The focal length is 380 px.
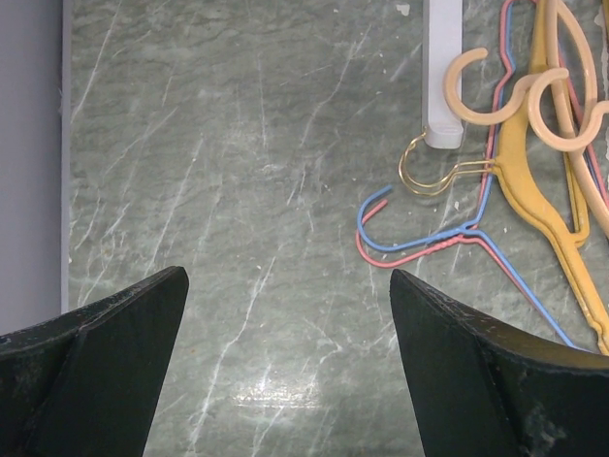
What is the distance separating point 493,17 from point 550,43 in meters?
0.059

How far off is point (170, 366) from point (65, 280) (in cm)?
13.2

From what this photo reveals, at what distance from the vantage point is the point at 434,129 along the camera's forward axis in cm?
32.5

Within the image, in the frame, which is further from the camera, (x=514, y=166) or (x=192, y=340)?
(x=192, y=340)

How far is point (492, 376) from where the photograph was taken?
78 millimetres

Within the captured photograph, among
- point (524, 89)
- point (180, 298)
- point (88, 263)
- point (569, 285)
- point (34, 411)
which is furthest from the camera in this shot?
point (88, 263)

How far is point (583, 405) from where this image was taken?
0.054 metres

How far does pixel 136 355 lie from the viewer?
4.17 inches

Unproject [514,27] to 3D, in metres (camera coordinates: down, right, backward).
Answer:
(-0.186, 0.194, -0.351)

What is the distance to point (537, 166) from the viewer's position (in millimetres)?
344

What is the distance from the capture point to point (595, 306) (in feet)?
1.050

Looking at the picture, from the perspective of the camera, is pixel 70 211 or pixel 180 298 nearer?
pixel 180 298

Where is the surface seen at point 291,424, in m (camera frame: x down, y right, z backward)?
(0.181, -0.012, -0.346)

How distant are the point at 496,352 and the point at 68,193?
0.399 meters

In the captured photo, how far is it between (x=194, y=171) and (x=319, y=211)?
124 millimetres

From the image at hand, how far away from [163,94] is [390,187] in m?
0.234

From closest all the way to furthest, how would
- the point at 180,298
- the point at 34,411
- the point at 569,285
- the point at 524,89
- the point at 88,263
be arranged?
the point at 34,411, the point at 180,298, the point at 524,89, the point at 569,285, the point at 88,263

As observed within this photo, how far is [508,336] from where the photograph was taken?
8.4 centimetres

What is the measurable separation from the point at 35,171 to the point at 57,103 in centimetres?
7.1

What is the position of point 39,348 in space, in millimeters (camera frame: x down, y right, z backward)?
(22, -49, -69)

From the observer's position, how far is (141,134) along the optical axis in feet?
1.193

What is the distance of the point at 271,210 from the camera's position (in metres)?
0.355

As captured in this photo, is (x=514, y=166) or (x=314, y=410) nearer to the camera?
(x=514, y=166)
